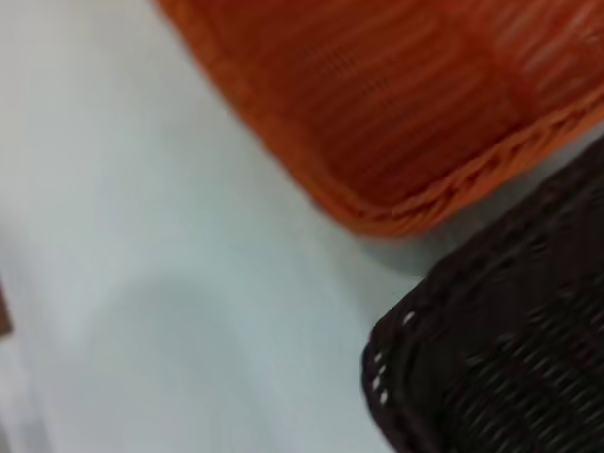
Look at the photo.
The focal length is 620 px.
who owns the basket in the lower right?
I can't tell who owns it from the photo.
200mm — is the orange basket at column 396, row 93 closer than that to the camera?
no
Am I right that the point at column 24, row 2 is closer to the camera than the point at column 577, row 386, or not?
no
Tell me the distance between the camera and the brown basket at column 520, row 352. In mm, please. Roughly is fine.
Somewhere near 323mm.
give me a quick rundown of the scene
An orange woven-look basket is at the top right, with a very dark one below it, both cut off by the frame. They're on a pale, mostly bare surface, and the image is a bit blurry. A small brown bit shows at the left edge.
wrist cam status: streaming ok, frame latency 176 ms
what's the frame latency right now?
The frame latency is 176 ms.
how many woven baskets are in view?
Two baskets.
